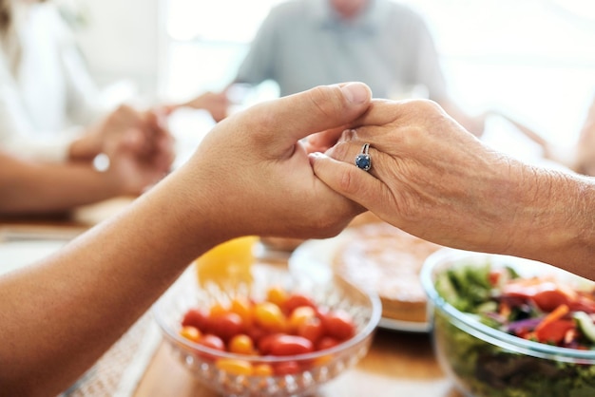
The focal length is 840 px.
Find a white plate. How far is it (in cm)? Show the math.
Pixel: (323, 272)
Edge pixels: (299, 245), (427, 331)
Size in the image = √((427 − 299)² + (331 − 245)²) = 154 px
True size ≈ 18.0 cm
Distance from the camera = focal length × true size ÷ size in the image = 840 × 18.0 ÷ 154 = 98.2 cm
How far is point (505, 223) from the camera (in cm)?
62.1
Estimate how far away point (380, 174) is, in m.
0.659
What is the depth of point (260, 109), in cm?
65.1
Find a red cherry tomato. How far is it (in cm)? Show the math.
Pixel: (291, 345)
Edge pixels: (271, 345), (313, 345)
Size in the image = 313 − 271 = 42 px
True size ≈ 3.7 cm
Distance from the camera = focal length × true size ÷ size in the image = 840 × 3.7 ÷ 42 = 74.0 cm
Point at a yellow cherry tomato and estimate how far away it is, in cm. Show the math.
Pixel: (234, 366)
Edge pixels: (216, 363), (251, 369)
Size in the image = √((251 − 216)² + (369 − 363)²) = 36 px
True size ≈ 3.1 cm
Distance from the camera = focal length × true size ÷ size in the image = 840 × 3.1 ÷ 36 = 72.3 cm
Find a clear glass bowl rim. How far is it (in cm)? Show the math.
Pixel: (276, 359)
Edge pixels: (169, 338), (376, 325)
Size in the image = √((376 − 169)² + (338 − 325)²) = 207 px
True size ≈ 18.6 cm
Distance from the camera = focal length × true size ÷ size in the image = 840 × 18.6 ÷ 207 = 75.5 cm
